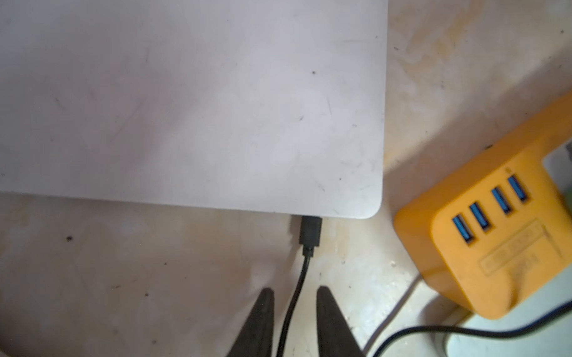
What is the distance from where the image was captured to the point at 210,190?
10.6 cm

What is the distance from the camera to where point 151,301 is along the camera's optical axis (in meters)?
0.113

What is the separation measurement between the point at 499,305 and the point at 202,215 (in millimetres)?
142

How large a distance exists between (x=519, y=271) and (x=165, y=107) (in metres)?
0.177

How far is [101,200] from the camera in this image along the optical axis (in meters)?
0.107

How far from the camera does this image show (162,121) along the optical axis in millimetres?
108

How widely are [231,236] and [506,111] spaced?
7.02 inches

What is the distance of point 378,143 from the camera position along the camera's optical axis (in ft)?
0.353

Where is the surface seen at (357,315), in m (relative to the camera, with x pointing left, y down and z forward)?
(-0.039, 0.069, 0.112)

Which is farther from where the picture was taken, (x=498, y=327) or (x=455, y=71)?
(x=455, y=71)

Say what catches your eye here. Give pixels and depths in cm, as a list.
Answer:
- white laptop (184, 91): 11.0 cm

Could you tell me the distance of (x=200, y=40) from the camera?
0.112 m

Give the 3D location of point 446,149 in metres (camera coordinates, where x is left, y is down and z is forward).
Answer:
(-0.095, -0.016, 0.122)

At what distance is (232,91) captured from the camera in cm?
11.0

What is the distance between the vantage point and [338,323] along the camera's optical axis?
0.071m

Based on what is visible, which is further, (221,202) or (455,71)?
(455,71)

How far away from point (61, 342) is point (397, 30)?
0.814 ft
